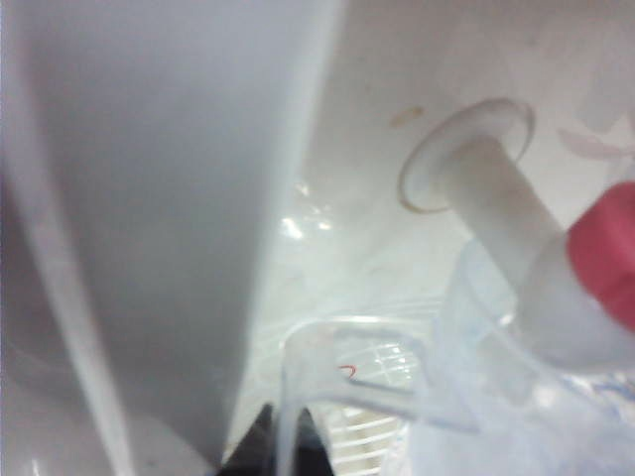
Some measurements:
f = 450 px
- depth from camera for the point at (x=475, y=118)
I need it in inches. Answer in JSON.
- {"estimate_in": 3.6}
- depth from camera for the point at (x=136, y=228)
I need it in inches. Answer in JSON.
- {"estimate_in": 2.4}
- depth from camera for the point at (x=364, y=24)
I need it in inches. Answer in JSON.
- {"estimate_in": 2.7}
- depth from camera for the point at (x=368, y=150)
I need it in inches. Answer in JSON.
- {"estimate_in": 3.5}
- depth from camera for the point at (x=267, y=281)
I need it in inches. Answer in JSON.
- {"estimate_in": 3.1}
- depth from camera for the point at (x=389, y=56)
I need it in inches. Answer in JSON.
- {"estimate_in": 2.9}
